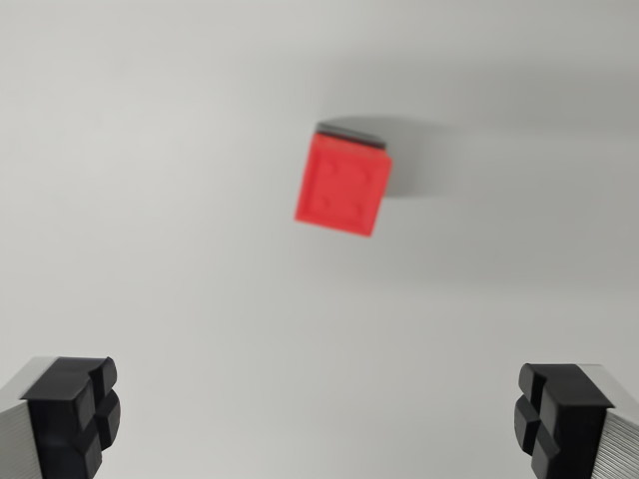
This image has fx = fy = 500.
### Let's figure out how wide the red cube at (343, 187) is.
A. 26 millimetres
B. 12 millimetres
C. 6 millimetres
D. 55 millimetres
D. 55 millimetres

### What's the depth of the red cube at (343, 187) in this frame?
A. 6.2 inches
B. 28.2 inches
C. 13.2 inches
C. 13.2 inches

